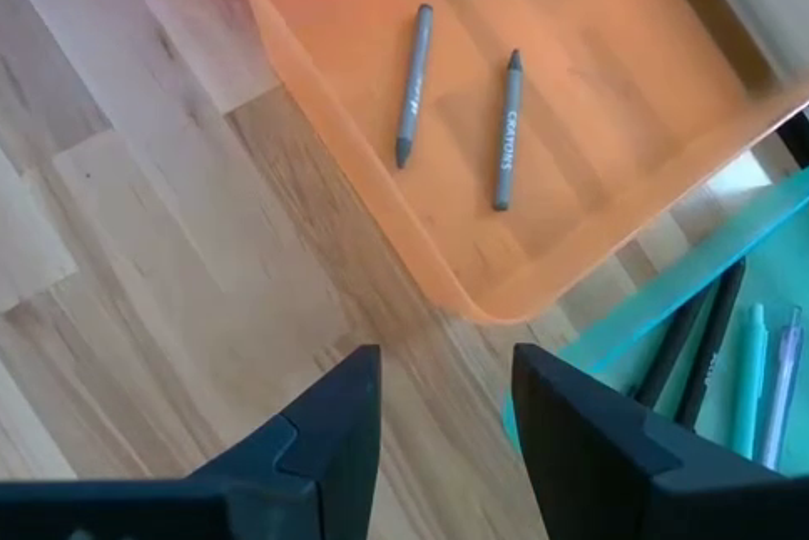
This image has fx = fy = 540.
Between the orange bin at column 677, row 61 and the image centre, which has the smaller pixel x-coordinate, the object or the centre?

the centre

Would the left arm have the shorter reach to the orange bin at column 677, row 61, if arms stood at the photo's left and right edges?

no

